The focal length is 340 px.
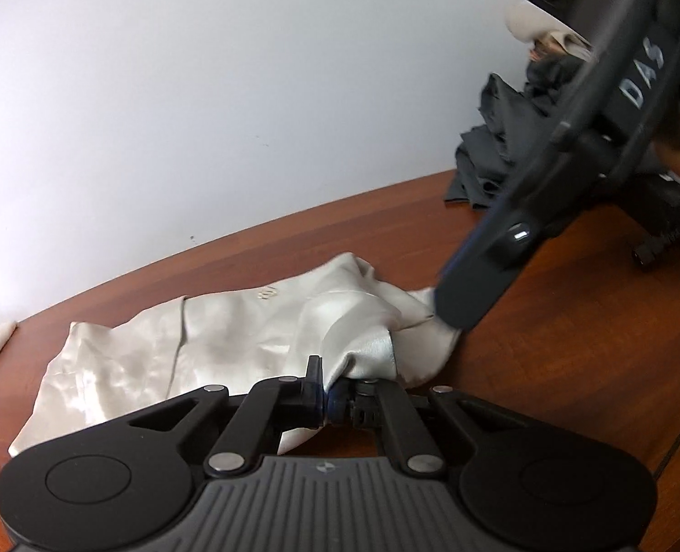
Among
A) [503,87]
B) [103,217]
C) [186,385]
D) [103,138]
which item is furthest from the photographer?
[103,217]

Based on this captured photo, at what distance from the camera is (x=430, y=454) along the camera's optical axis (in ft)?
0.205

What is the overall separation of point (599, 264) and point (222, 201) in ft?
1.884

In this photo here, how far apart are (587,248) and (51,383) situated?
70.4cm

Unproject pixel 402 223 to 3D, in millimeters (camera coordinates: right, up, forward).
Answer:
(82, 69, 443)

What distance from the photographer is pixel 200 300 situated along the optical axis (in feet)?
1.337

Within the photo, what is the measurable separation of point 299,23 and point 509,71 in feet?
1.198

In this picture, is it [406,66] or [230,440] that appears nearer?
[230,440]

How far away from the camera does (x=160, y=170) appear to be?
536 millimetres

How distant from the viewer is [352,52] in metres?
0.459

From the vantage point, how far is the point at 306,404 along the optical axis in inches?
3.93

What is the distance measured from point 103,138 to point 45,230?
286 mm

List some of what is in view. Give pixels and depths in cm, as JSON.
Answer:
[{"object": "cream satin garment", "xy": [254, 340], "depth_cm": 31.7}, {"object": "brown wooden table", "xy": [564, 349], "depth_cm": 20.9}]

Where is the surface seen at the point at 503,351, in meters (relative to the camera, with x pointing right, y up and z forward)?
(0.121, -0.055, 0.229)

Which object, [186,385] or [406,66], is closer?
[186,385]

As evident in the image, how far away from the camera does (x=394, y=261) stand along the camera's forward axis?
0.374 meters

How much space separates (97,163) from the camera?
19.98 inches

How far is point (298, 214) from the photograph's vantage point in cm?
58.0
